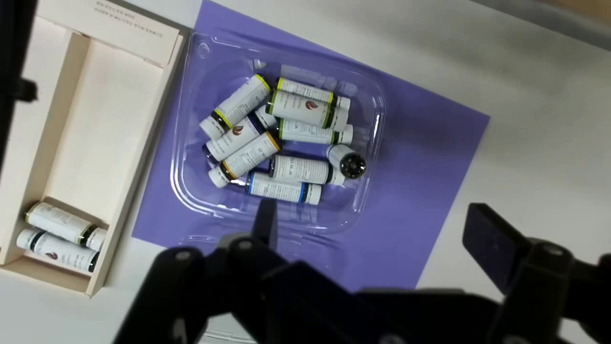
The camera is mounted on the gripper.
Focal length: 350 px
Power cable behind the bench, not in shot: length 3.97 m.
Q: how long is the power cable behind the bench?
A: 3.97 m
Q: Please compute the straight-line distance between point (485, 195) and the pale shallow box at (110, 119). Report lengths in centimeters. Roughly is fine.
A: 42 centimetres
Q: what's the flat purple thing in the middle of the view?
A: It's a purple sheet lying flat on the pale surface.
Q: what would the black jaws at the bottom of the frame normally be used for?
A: gripping and picking up objects
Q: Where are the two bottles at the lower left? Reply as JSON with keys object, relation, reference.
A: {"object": "two bottles", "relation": "in", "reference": "wooden box"}
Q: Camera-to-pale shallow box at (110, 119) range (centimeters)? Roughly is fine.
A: 36 centimetres
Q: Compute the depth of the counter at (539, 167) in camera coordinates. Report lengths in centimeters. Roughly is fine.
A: 40 centimetres
